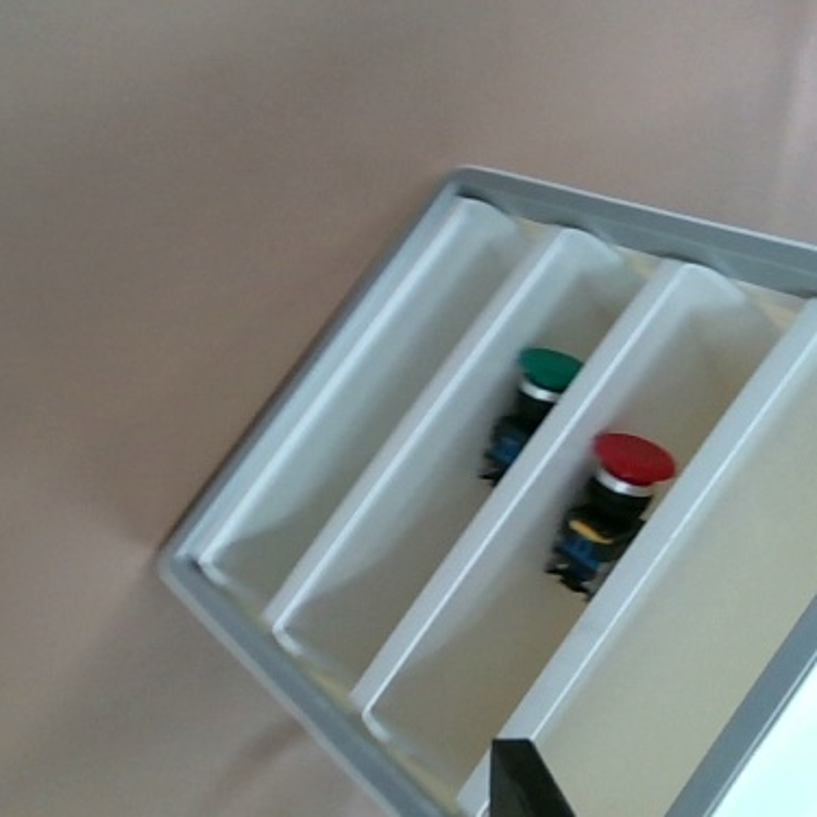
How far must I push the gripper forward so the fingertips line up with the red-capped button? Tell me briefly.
230 millimeters or so.

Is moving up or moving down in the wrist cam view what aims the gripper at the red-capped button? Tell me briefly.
Direction: up.

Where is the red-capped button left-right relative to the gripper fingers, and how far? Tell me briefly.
162 millimeters to the right or so.

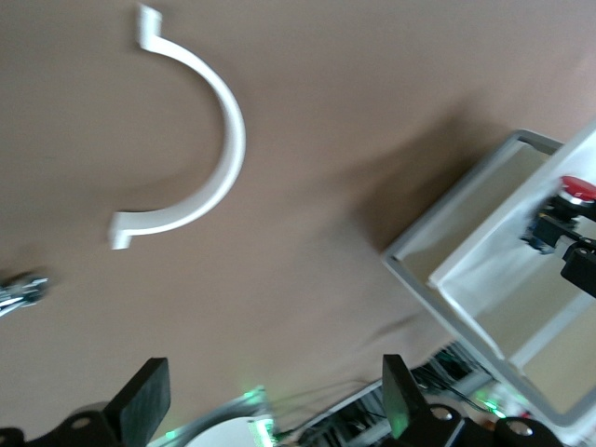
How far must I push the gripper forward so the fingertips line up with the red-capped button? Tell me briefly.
174 millimeters or so.

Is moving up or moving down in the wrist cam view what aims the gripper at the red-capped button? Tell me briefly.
Direction: up.

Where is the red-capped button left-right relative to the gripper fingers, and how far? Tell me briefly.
264 millimeters to the right or so.

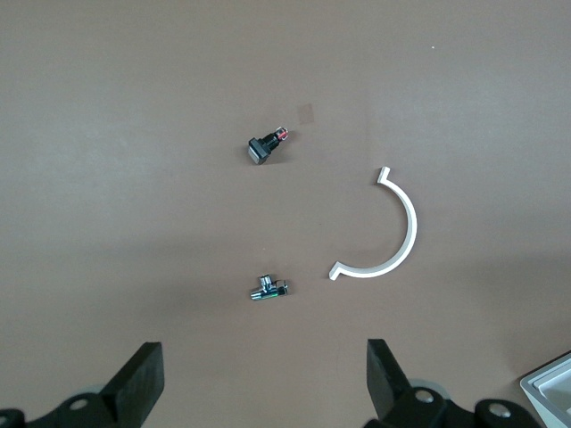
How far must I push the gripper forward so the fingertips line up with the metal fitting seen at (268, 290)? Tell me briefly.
385 millimeters or so.

